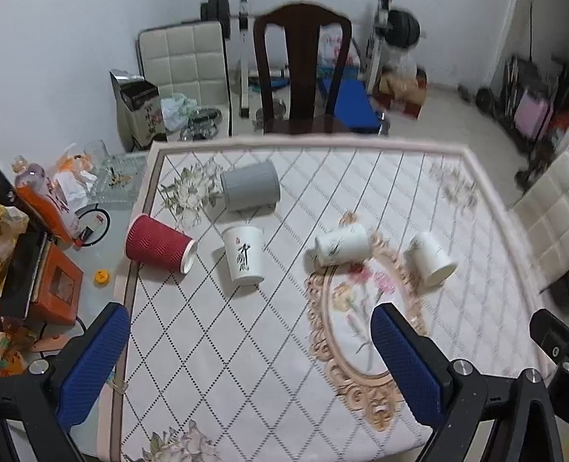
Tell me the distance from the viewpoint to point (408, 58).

approx. 70 inches

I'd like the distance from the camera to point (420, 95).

approx. 76 inches

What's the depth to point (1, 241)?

approx. 13 inches

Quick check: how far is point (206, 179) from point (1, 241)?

approx. 18 inches

